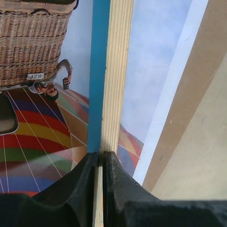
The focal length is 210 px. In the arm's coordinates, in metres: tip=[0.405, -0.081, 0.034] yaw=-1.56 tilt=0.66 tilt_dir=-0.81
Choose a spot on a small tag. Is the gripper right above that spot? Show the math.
Small tag: pixel (34, 76)
Going straight down, the gripper lands at: (91, 146)
Gap right in the image ≈ -0.034 m
Gap up in the image ≈ 0.056 m
Image right, in the arm's axes = (cos(yaw), sin(yaw)) = (cos(-1.56), sin(-1.56)) = (0.011, -1.000)
Image up, in the arm's axes = (-sin(yaw), cos(yaw)) = (1.000, 0.011)
Move = gap right · image right + gap up · image up = -0.034 · (0.011, -1.000) + 0.056 · (1.000, 0.011) = (0.056, 0.035) m
New position = tip + move = (0.405, -0.081) + (0.056, 0.035) = (0.461, -0.046) m
Length of the move = √(0.056² + 0.035²) = 0.066 m
Lined up (within 0.02 m)? 0.066 ≥ 0.02, so no
